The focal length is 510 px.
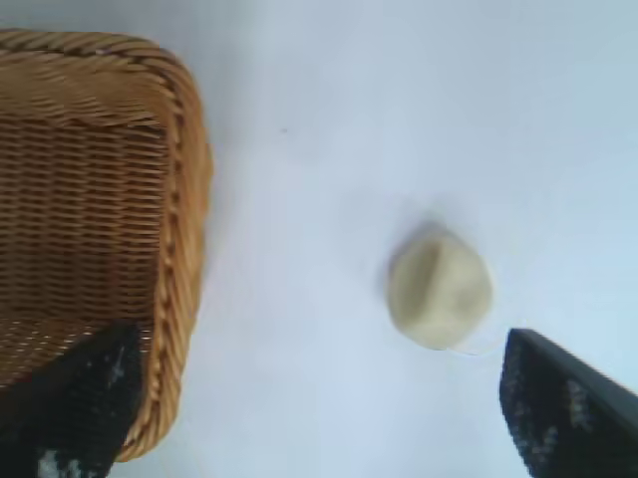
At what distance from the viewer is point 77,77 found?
24.3cm

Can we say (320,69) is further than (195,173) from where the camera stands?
Yes

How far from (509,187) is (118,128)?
230 millimetres

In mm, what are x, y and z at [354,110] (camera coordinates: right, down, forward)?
(19, -70, 300)

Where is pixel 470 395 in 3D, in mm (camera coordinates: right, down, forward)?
(90, 101, 314)

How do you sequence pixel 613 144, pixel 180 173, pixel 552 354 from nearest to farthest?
pixel 552 354
pixel 180 173
pixel 613 144

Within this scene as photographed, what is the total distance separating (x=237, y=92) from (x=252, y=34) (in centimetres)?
3.4

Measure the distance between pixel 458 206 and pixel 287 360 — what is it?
0.465 ft

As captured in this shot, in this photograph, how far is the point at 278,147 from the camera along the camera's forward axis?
0.307 meters

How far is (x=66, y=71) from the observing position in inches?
9.31

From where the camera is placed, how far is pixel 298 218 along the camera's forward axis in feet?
1.021

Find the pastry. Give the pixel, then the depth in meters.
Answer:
(439, 289), 0.282 meters

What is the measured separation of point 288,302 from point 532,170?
0.536ft

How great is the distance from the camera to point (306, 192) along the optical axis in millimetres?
309

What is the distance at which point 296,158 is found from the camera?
0.307 metres

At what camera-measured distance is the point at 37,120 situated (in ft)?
1.012

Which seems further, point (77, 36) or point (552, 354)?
point (77, 36)

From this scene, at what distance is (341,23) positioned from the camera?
0.966ft
